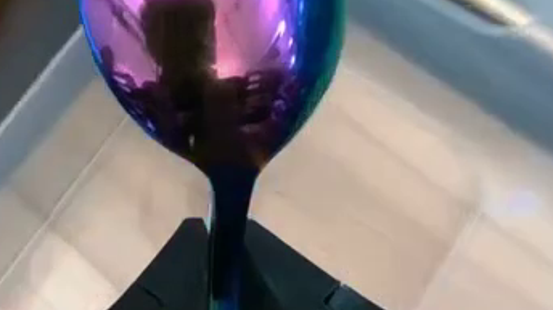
the camera and the rainbow spoon located at <198, 4> less than 4 centimetres apart? True or false?
false
Please determine how far apart the spot at pixel <89, 236> and the rainbow spoon located at <198, 4> are.
12.9 centimetres
Under 19 centimetres from the camera, the spot at pixel <113, 68>? True or false?
true
